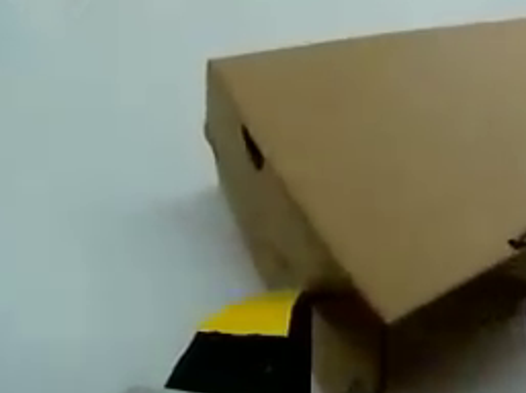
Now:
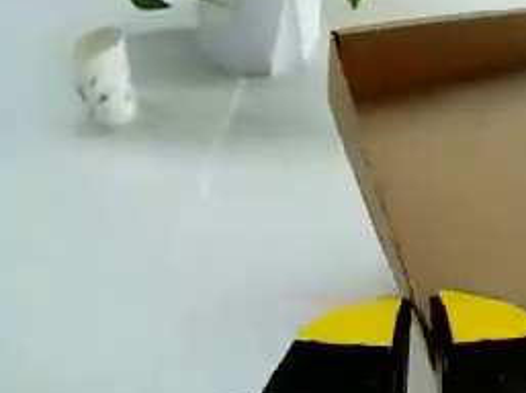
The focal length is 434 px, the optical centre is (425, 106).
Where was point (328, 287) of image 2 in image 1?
[160, 49]
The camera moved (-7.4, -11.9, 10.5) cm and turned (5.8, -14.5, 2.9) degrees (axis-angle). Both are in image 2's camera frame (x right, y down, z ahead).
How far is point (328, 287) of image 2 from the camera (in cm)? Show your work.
In image 1: (160, 49)
Lens distortion: too large to triangulate
Estimated depth ~ 25.2 cm
